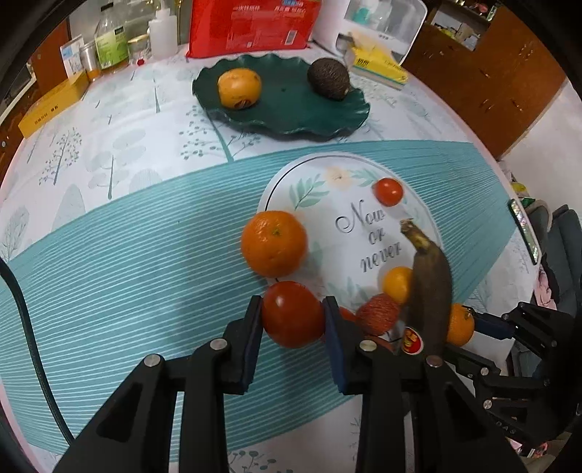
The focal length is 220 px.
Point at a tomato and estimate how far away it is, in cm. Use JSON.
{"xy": [294, 319], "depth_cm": 10.6}
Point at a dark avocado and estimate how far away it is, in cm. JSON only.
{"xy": [328, 76], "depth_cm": 23.8}
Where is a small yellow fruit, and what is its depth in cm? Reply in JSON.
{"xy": [239, 86], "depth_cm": 19.2}
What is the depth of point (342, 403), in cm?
13.5
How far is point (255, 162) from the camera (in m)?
0.205
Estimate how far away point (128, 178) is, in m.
0.172
